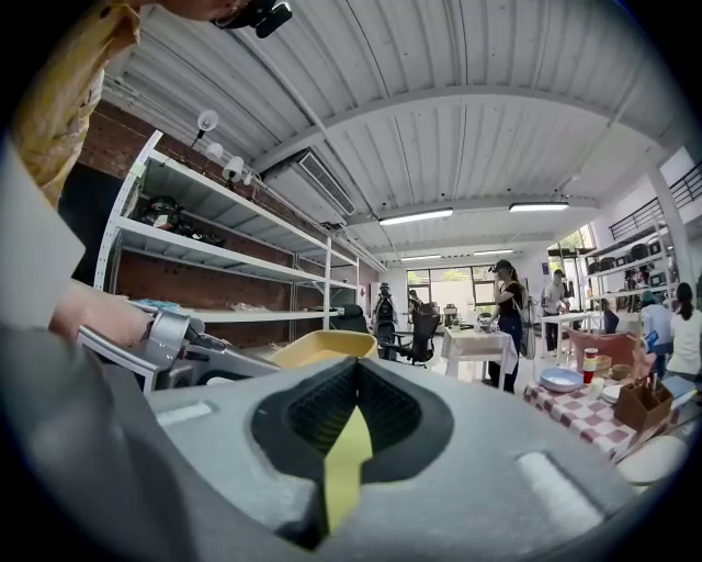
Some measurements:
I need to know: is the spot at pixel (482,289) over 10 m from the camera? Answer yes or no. No
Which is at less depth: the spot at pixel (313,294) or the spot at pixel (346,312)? spot at pixel (346,312)
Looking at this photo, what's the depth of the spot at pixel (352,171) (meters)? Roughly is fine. 2.1
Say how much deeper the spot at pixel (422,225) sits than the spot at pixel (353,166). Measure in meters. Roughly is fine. 1.7
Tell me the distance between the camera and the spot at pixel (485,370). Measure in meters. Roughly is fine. 1.8
